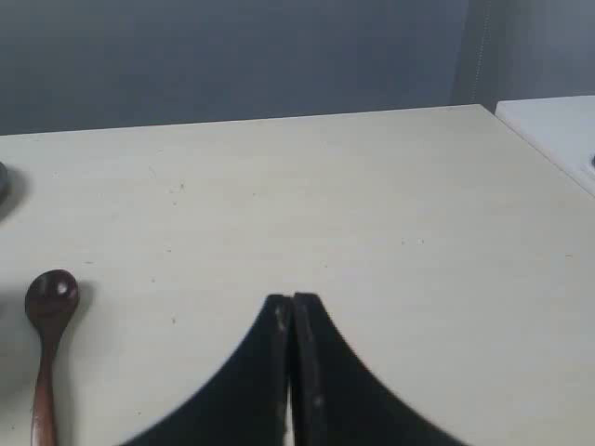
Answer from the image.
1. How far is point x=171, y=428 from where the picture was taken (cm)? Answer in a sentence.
I'd say 6.2 cm.
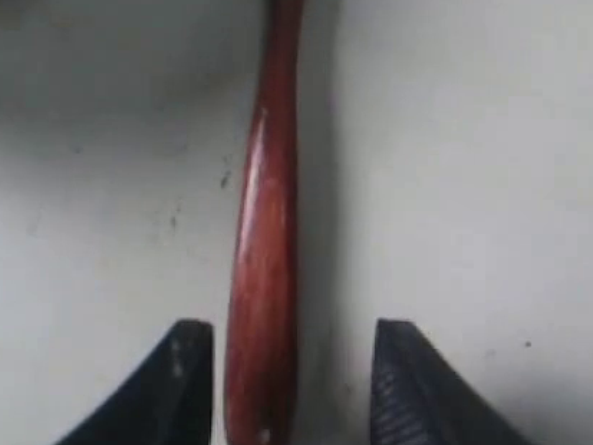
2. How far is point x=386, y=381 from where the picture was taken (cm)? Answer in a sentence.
I'd say 10.6 cm.
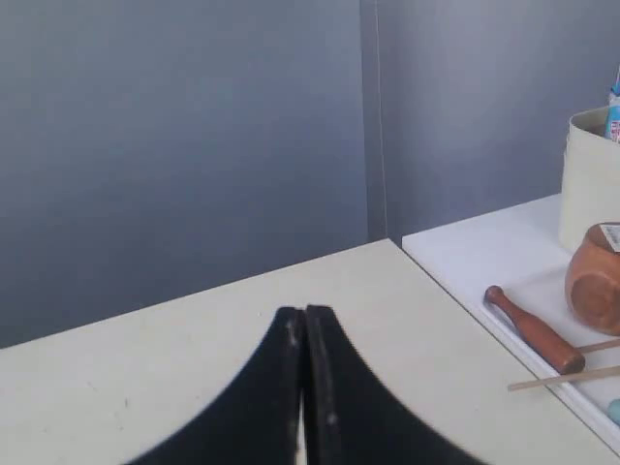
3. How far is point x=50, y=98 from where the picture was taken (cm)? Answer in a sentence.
I'd say 79.3 cm.
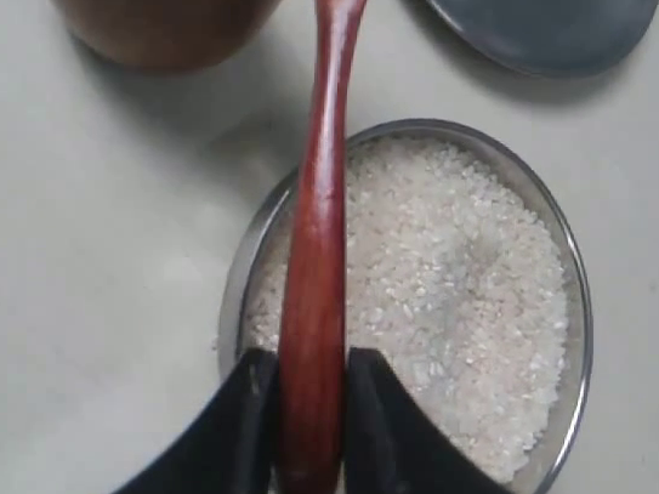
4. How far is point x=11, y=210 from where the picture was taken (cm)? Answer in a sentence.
I'd say 19.4 cm.
